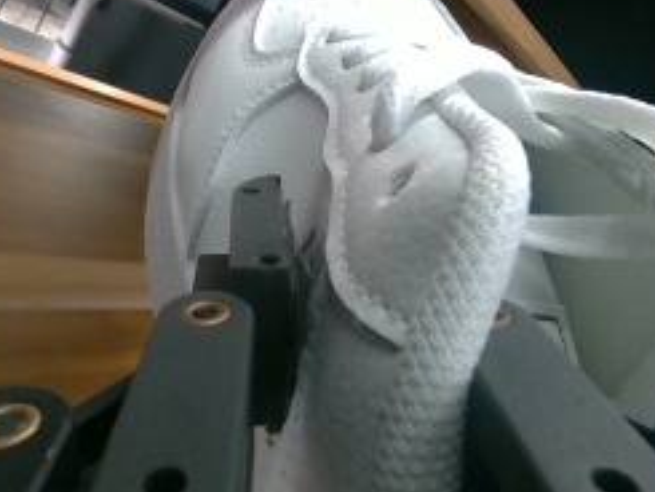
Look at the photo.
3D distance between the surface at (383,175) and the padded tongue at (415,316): 2.6 cm
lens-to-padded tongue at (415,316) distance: 7.5 cm
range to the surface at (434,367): 7.2 cm
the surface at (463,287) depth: 7.3 cm
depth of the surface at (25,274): 46.2 cm
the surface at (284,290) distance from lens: 8.5 cm
